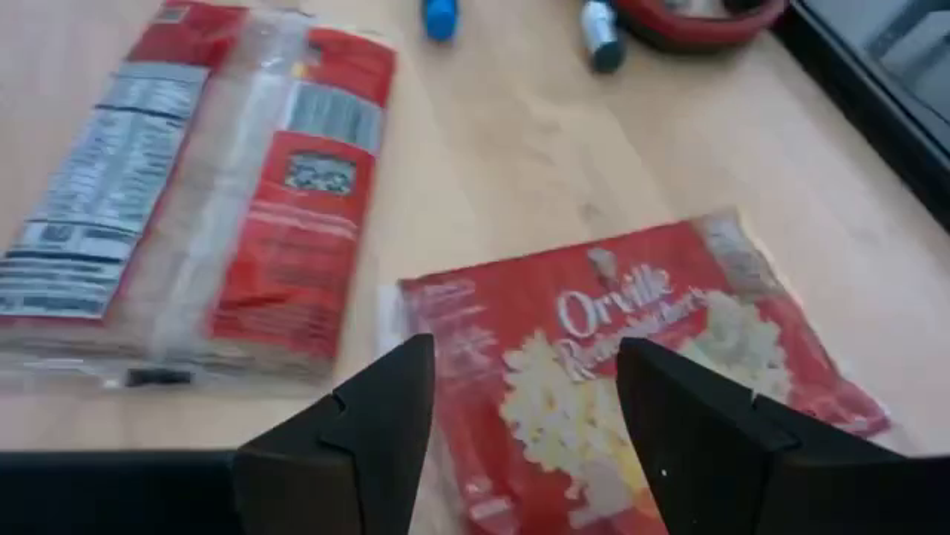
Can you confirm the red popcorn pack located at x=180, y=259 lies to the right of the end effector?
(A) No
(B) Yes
(A)
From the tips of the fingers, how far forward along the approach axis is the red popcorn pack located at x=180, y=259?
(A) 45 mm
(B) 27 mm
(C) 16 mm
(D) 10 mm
(A)
